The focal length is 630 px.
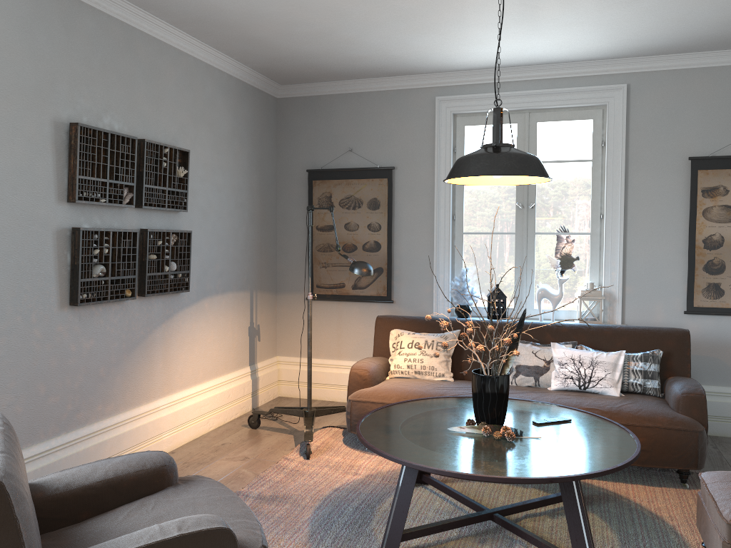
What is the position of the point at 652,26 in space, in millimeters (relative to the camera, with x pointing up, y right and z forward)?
(1523, 1789, 3952)

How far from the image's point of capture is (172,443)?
4.16m

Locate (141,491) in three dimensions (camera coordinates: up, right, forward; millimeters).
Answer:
(-811, -820, 2319)

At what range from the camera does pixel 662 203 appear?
466 centimetres

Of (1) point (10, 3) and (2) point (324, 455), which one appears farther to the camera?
(2) point (324, 455)

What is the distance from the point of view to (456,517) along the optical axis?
9.63ft

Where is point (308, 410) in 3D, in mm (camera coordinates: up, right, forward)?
(-980, -395, 4406)

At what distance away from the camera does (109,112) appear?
11.8 feet

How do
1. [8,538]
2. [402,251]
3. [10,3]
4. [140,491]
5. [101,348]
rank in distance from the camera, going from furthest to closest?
[402,251] → [101,348] → [10,3] → [140,491] → [8,538]

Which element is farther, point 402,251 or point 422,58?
point 402,251

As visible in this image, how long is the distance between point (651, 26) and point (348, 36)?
192cm

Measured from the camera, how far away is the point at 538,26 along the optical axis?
13.0 feet

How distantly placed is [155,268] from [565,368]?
2.65 meters

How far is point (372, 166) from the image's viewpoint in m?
5.35

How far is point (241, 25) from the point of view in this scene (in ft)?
13.1

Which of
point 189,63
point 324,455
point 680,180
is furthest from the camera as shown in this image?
point 680,180

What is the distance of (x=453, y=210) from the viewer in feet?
17.1

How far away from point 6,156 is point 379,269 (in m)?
3.01

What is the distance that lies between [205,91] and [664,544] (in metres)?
3.92

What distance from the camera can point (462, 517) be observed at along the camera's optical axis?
2.94 metres

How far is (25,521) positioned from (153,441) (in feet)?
8.05

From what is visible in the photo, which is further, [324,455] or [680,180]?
[680,180]

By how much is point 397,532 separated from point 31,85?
2.71 m
